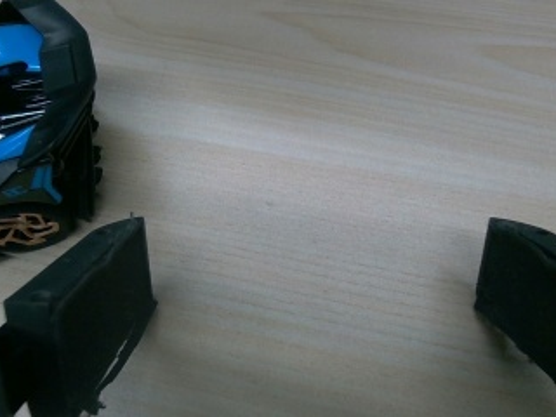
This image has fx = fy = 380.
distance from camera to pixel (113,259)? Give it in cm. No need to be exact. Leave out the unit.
7

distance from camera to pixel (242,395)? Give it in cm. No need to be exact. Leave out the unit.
9

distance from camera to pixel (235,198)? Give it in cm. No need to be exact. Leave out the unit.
12

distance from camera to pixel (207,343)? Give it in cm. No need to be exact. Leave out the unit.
10

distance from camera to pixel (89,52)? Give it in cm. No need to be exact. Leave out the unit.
10

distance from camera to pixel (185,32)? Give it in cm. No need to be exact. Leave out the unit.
15

